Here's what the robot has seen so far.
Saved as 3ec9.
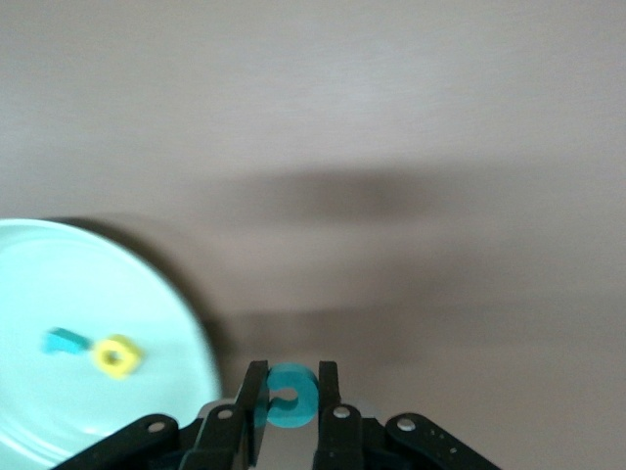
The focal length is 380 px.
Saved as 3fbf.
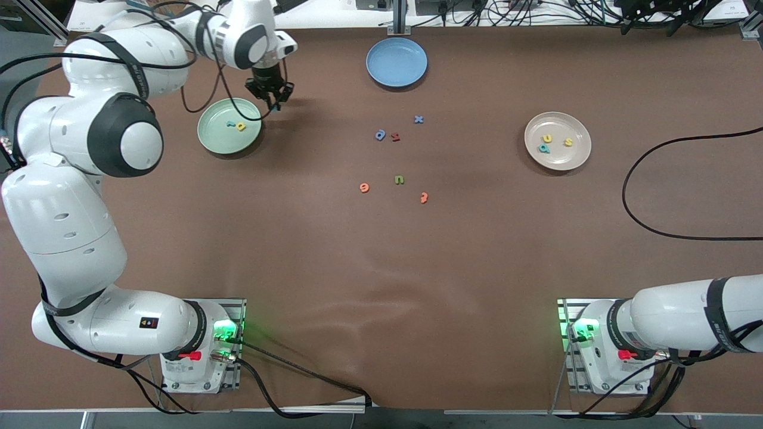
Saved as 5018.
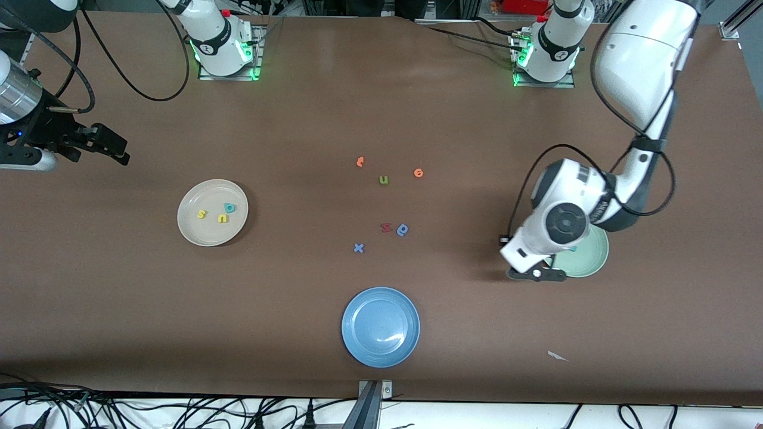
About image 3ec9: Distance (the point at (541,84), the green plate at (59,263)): 0.278 m
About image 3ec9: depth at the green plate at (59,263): 0.221 m
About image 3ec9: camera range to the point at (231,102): 0.199 m
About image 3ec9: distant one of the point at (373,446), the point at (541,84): The point at (541,84)
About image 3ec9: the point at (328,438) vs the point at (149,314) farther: The point at (149,314)
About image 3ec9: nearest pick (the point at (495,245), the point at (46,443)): The point at (495,245)
